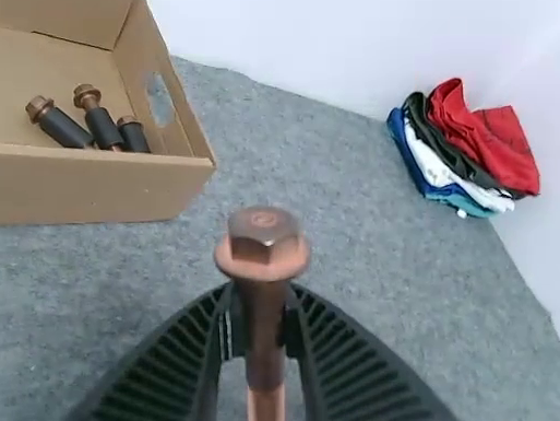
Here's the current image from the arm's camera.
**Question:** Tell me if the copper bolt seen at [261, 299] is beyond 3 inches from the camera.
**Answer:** Yep

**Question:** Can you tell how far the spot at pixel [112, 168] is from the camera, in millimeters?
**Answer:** 256 millimeters

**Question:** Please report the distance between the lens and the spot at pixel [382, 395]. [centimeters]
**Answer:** 9 centimeters

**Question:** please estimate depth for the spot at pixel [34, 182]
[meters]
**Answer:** 0.24 meters

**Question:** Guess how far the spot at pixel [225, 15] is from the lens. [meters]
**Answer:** 0.47 meters

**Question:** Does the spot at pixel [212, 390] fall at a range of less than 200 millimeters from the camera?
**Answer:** Yep

